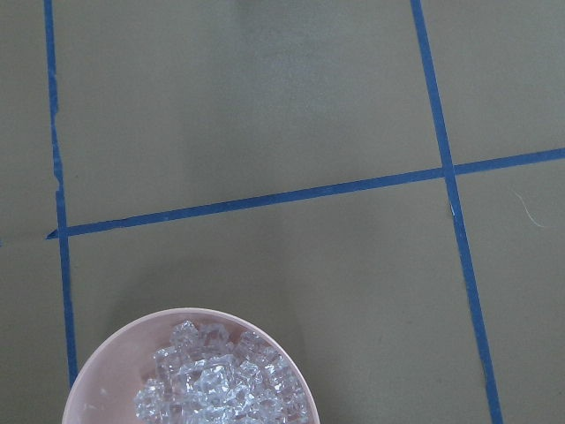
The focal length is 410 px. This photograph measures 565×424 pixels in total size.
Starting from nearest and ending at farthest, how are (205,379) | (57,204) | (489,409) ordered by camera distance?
1. (205,379)
2. (489,409)
3. (57,204)

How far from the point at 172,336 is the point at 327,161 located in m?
0.225

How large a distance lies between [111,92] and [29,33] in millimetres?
127

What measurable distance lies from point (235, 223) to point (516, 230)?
0.911 feet

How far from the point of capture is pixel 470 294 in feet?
1.291

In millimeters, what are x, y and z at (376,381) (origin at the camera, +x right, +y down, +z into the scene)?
(89, 164, 393)

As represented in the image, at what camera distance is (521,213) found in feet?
1.304

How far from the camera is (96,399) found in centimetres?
34.3

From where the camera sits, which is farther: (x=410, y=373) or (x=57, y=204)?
(x=57, y=204)

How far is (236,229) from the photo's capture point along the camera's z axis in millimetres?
420

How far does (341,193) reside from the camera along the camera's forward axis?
415mm

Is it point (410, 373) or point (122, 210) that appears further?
point (122, 210)

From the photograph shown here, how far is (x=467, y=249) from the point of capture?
0.398m

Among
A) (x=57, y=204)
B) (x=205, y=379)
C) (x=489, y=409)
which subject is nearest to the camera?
(x=205, y=379)

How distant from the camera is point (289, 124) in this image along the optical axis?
0.427 m

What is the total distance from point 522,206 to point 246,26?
339 millimetres

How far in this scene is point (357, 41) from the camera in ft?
1.409

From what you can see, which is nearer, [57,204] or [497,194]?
[497,194]

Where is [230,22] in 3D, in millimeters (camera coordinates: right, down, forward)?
(-57, -205, 444)

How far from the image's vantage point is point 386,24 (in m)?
0.429

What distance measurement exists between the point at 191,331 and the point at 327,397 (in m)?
0.148

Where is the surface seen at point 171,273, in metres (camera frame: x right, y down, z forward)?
(-0.115, 0.065, 0.421)

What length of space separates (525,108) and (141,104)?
398 mm
